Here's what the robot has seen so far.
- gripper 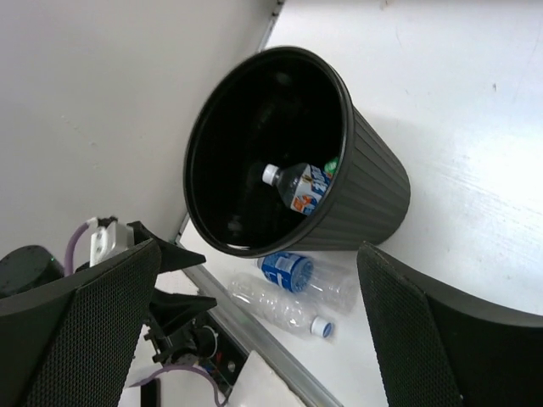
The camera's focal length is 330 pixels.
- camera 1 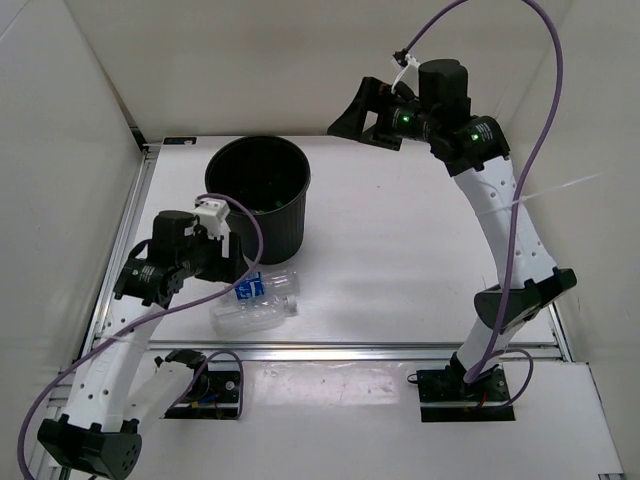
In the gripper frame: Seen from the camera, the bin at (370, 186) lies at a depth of 0.37 meters.
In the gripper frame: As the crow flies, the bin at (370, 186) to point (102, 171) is 0.61 meters.
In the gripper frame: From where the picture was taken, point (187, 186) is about 0.43 meters away.
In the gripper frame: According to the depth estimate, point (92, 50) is 0.62 meters from the camera.
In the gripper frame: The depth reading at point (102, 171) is 0.73 meters.
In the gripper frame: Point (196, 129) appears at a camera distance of 0.44 meters.
